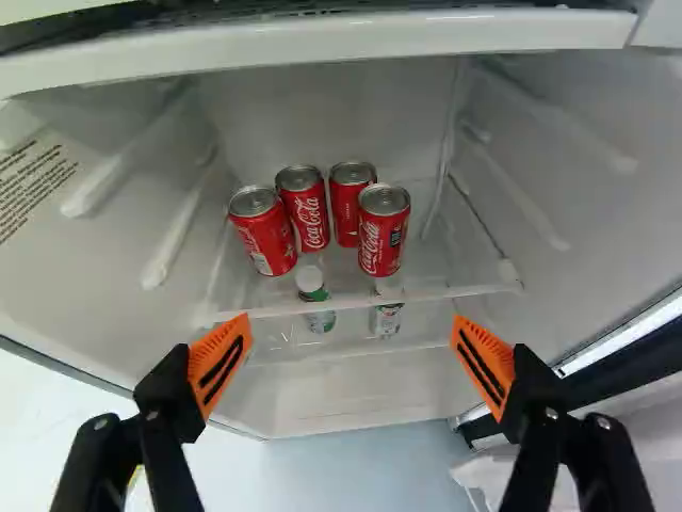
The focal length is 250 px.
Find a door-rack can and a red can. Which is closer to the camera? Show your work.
Door-rack can: at (348, 176), depth ≈ 29.1 cm
Red can: at (257, 210), depth ≈ 26.0 cm
Comparison: 26.0 < 29.1
Closer: red can
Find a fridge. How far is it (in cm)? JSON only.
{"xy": [524, 120], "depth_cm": 27.5}
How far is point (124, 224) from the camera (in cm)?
20.9
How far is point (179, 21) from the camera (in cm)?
11.2
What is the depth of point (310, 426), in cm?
54.5
